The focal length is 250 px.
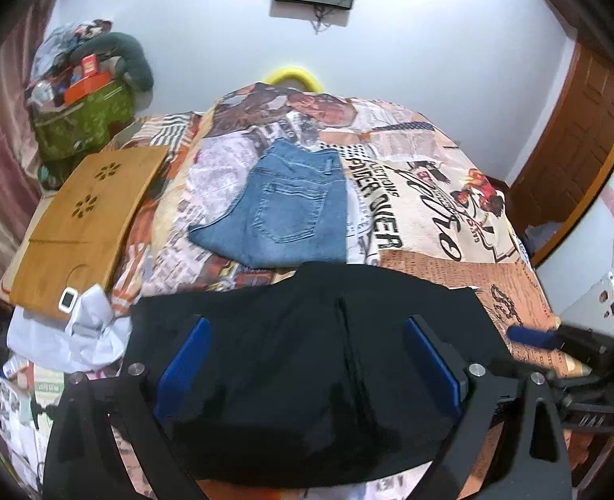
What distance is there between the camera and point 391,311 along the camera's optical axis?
0.841 ft

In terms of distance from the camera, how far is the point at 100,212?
1.270 feet

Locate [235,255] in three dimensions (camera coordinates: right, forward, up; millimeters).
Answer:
(-107, 359, -9)

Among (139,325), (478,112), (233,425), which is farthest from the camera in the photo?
(478,112)

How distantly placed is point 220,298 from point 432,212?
0.38 meters

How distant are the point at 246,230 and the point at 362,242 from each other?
0.610 ft

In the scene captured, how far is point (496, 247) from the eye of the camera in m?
0.39

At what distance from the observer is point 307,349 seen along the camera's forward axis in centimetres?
22.5

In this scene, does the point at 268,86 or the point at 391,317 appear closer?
the point at 391,317

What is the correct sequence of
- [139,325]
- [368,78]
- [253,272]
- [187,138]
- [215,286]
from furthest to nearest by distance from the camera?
[368,78] → [187,138] → [253,272] → [215,286] → [139,325]

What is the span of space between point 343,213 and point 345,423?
0.31m

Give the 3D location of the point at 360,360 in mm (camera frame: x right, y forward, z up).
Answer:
(49, 207, -102)

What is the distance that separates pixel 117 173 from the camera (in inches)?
18.31

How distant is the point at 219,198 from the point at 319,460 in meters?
0.43

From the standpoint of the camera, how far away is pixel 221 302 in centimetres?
26.4

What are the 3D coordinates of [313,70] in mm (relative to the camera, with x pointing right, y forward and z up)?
(39, 1116, 1007)

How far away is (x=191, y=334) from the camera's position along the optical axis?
0.307ft

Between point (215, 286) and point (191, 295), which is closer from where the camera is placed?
point (191, 295)

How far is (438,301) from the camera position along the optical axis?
279mm

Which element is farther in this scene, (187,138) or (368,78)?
(368,78)

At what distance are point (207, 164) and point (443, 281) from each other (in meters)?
0.50

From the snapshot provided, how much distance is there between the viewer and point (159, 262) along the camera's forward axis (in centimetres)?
30.1

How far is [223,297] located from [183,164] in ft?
1.41
